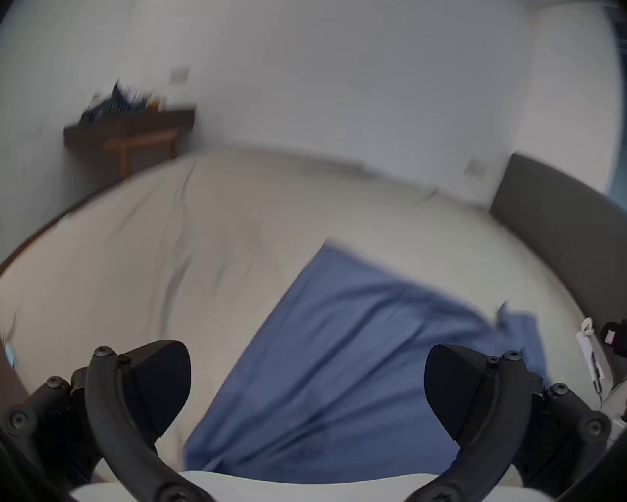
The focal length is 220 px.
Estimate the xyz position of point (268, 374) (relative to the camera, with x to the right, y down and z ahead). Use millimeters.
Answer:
(-58, 162, 252)

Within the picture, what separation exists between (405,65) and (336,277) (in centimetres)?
132.4

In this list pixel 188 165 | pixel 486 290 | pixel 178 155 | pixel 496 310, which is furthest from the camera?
pixel 178 155

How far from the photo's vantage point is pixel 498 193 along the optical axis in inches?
46.06

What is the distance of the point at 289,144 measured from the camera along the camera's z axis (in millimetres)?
1254

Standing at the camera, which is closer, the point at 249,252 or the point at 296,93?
the point at 249,252

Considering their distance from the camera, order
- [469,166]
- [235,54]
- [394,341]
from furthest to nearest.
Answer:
[469,166] > [235,54] > [394,341]

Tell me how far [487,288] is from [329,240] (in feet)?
1.63

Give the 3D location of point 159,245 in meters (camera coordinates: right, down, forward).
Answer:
(-0.328, -0.006, 0.387)

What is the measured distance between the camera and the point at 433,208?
0.99 metres

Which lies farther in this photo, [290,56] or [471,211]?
[471,211]

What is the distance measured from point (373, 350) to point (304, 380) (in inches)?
4.73

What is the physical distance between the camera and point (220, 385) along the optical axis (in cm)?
22.3

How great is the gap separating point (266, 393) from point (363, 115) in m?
1.37

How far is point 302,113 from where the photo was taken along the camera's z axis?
1138mm

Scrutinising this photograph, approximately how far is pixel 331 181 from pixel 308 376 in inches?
33.64

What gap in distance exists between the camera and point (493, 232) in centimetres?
94.5

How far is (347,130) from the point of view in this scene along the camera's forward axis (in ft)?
3.84

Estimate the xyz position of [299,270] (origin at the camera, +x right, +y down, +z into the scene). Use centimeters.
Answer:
(-2.7, 4.0, 43.0)

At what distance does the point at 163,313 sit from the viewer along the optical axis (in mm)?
275

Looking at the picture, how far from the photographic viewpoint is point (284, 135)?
122.4cm

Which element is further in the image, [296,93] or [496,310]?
[296,93]

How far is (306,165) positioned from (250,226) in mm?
715
